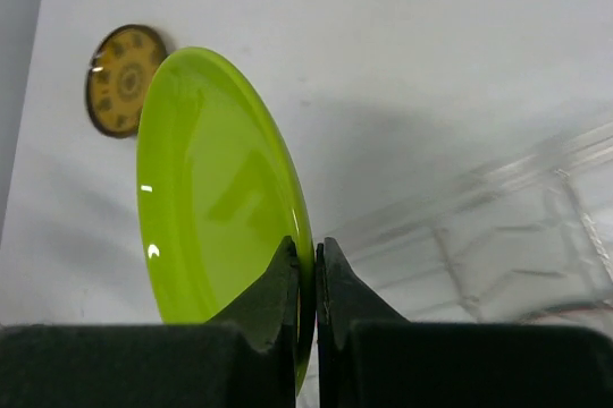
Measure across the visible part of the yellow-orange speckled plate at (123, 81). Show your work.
True size ≈ 15.2 cm
Opposite edges: (99, 130), (143, 24)
Size in pixels = √((143 - 99)² + (130 - 24)²) = 115 px
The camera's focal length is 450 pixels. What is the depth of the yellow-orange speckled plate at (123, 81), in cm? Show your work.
Depth = focal length × true size / size in pixels = 450 × 15.2 / 115 = 59.5 cm
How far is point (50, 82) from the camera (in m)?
0.72
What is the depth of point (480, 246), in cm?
38.2
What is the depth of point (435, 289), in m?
0.40
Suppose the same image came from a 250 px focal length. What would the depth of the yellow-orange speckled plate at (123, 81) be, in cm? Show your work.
Depth = focal length × true size / size in pixels = 250 × 15.2 / 115 = 33.0 cm
